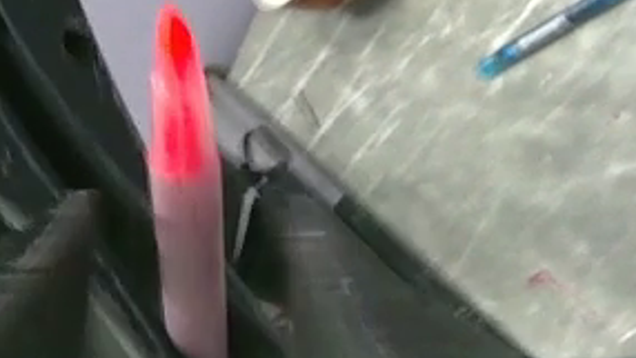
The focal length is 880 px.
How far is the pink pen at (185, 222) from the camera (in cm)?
14.4
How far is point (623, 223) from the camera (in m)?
0.383
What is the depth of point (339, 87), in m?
0.619
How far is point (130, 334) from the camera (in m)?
0.155
